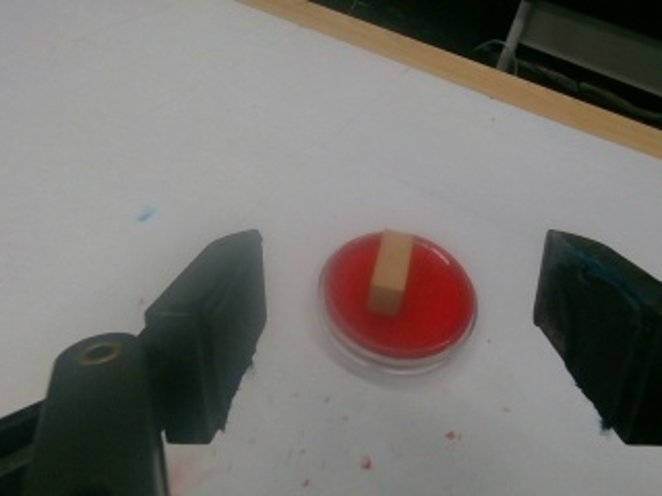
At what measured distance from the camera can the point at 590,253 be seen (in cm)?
8.0

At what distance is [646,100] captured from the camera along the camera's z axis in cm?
147.8

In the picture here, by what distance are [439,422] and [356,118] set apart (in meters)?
0.233

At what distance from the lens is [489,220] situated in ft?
0.928

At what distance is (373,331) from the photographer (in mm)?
205

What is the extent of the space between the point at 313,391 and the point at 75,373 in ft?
0.488

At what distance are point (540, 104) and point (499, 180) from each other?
6.42 inches

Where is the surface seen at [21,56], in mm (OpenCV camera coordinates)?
(-237, -148, 364)

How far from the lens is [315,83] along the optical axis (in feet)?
1.226

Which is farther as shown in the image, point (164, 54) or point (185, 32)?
point (185, 32)

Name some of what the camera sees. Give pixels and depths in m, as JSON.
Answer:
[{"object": "red dish", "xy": [437, 304], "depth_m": 0.218}, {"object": "wooden block", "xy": [389, 271], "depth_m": 0.200}]

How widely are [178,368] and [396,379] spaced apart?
0.154 meters

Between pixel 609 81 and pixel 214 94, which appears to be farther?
pixel 609 81

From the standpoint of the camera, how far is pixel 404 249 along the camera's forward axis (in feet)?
0.690

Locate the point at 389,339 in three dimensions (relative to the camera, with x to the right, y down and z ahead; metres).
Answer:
(0.027, 0.042, 0.203)

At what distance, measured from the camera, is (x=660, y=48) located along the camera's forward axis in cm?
125.8

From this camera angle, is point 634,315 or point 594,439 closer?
point 634,315

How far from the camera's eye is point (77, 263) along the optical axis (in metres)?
0.240
